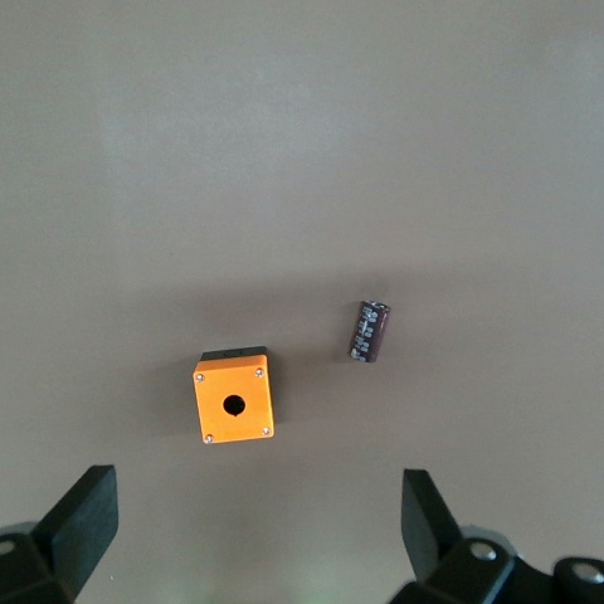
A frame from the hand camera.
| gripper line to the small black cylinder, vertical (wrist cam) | Up by 0.2 cm |
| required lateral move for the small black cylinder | Right |
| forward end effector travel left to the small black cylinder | 34.9 cm |
